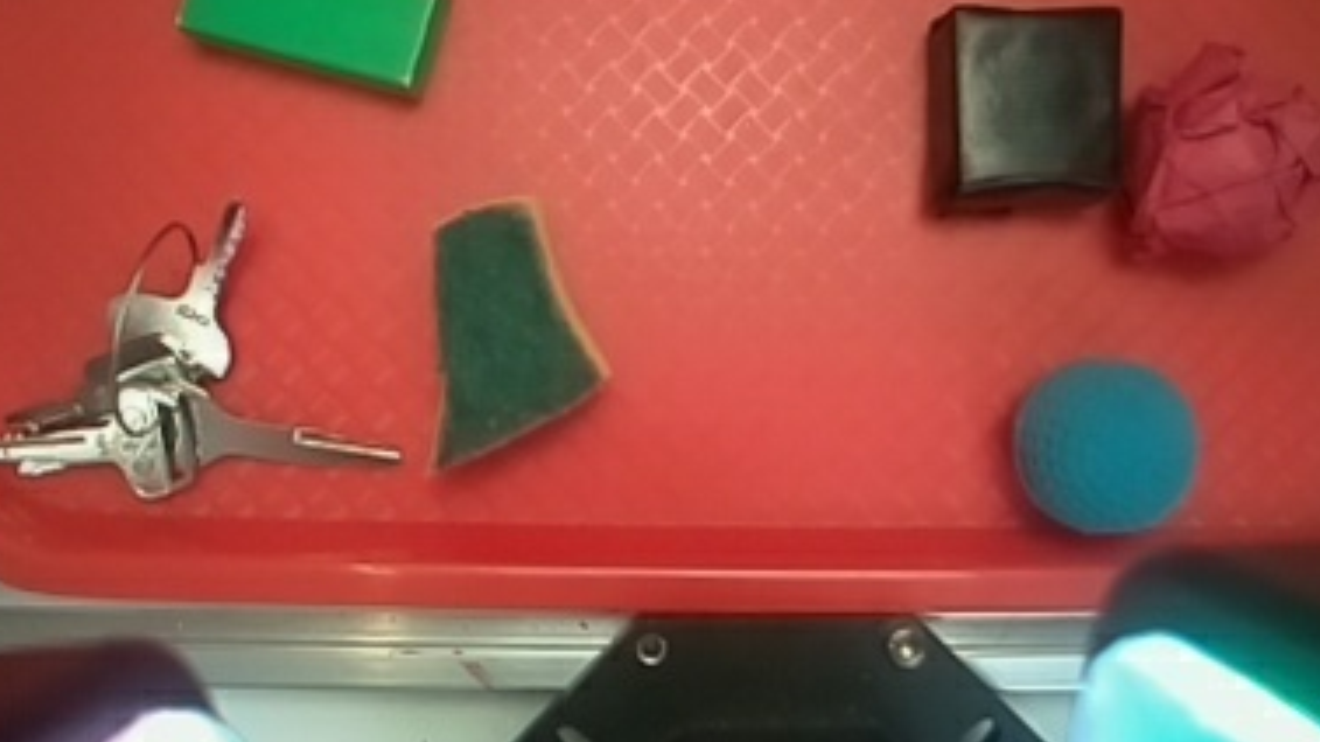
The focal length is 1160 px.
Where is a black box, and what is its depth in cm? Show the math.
Position in the image: (1024, 106)
Endpoints: (929, 110), (1122, 110)
Size in pixels = 1122 − 929 = 193 px
Real size ≈ 4.8 cm
Distance from the camera = focal length × real size / size in pixels = 1160 × 4.8 / 193 = 28.8 cm
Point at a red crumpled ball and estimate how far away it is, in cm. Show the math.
Position in the image: (1223, 152)
Endpoints: (1234, 47), (1234, 264)
Size in pixels = 264 − 47 = 217 px
Real size ≈ 5.5 cm
Distance from the camera = focal length × real size / size in pixels = 1160 × 5.5 / 217 = 29.4 cm
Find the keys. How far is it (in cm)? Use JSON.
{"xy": [159, 393], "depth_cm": 29.0}
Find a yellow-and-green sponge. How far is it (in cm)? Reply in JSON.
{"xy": [512, 334], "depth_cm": 26.8}
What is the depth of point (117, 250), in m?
0.301
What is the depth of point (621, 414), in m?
0.299
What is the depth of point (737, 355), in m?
0.300
